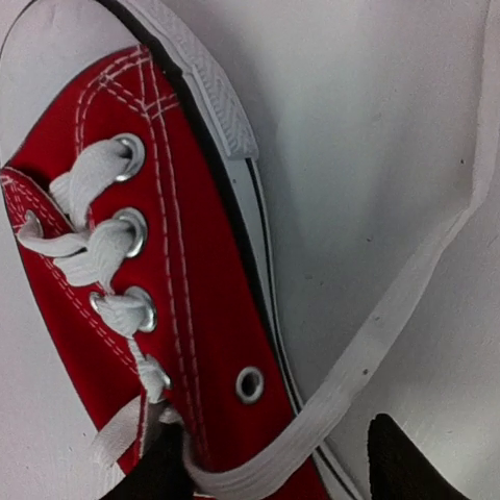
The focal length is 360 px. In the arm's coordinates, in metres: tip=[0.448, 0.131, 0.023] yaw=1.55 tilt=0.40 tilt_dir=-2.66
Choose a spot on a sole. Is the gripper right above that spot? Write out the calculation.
Sole: pixel (155, 25)
Spot straight below the gripper: (291, 430)
Offset right in the image ≈ -0.047 m
Offset up in the image ≈ 0.125 m
Image right, in the arm's axes = (cos(yaw), sin(yaw)) = (cos(1.55), sin(1.55)) = (0.021, 1.000)
Image up, in the arm's axes = (-sin(yaw), cos(yaw)) = (-1.000, 0.021)
Move = offset right * image right + offset up * image up = -0.047 * (0.021, 1.000) + 0.125 * (-1.000, 0.021) = (-0.126, -0.044) m
Target = tip + move = (0.448, 0.131) + (-0.126, -0.044) = (0.322, 0.087) m
Length of the move = sqrt((-0.126)^2 + (-0.044)^2) = 0.133 m
Lined up (within 0.02 m)? 0.133 >= 0.02, so no
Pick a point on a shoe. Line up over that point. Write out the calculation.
Shoe: pixel (127, 150)
Spot straight below the gripper: (291, 430)
Offset right in the image ≈ -0.036 m
Offset up in the image ≈ 0.076 m
Image right, in the arm's axes = (cos(yaw), sin(yaw)) = (cos(1.55), sin(1.55)) = (0.021, 1.000)
Image up, in the arm's axes = (-sin(yaw), cos(yaw)) = (-1.000, 0.021)
Move = offset right * image right + offset up * image up = -0.036 * (0.021, 1.000) + 0.076 * (-1.000, 0.021) = (-0.077, -0.034) m
Target = tip + move = (0.448, 0.131) + (-0.077, -0.034) = (0.371, 0.097) m
Length of the move = sqrt((-0.077)^2 + (-0.034)^2) = 0.084 m
Already lined up (within 0.02 m)? 0.084 >= 0.02, so no
